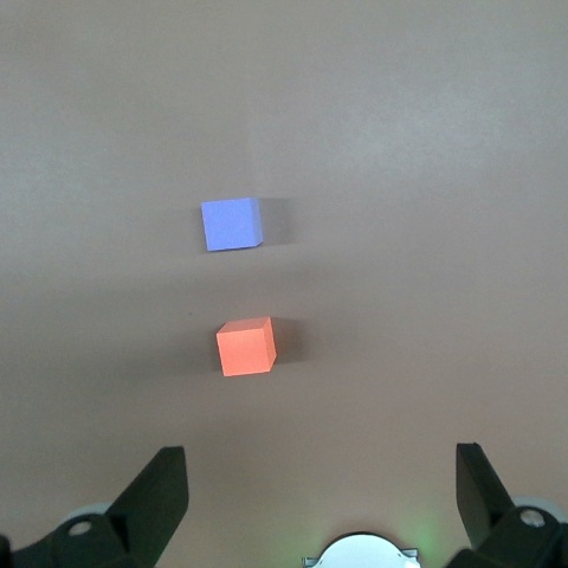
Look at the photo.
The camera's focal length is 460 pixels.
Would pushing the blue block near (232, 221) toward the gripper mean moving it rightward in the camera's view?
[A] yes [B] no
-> [A]
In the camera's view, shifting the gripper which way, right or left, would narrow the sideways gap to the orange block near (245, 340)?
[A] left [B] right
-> [A]
